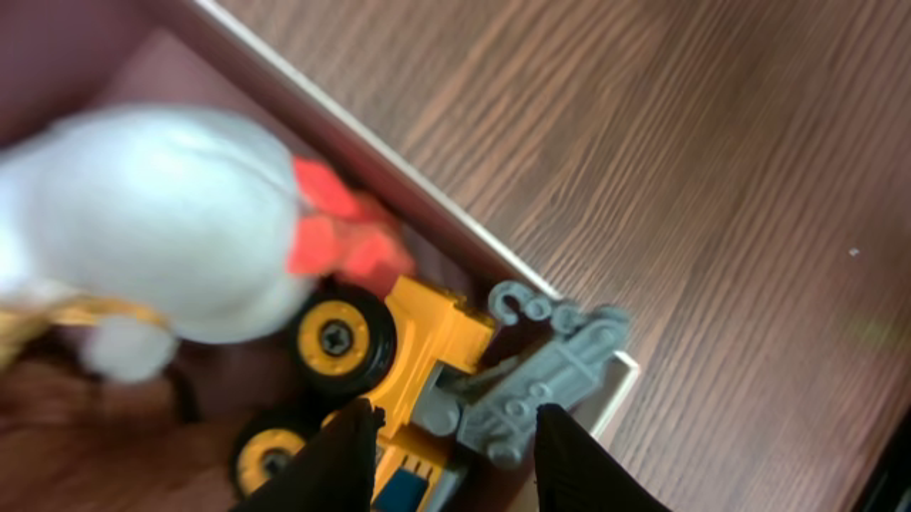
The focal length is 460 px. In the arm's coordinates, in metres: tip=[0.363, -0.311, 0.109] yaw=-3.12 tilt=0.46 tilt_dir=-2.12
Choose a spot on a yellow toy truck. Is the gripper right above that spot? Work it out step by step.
Yellow toy truck: pixel (390, 353)
Going straight down, the gripper lands at: (413, 355)
Offset right in the picture ≈ -0.006 m
Offset up in the picture ≈ 0.001 m
Picture right, in the arm's axes = (cos(yaw), sin(yaw)) = (cos(-3.12), sin(-3.12)) = (-1.000, -0.022)
Picture up, in the arm's axes = (-sin(yaw), cos(yaw)) = (0.022, -1.000)
Move = offset right × picture right + offset up × picture up = -0.006 × (-1.000, -0.022) + 0.001 × (0.022, -1.000) = (0.006, -0.001) m
Goal = tip + move = (0.363, -0.311) + (0.006, -0.001) = (0.369, -0.312) m
Length of the move = √(0.006² + (-0.001)²) = 0.006 m
Lined up (within 0.02 m)? 0.006 < 0.02, so yes
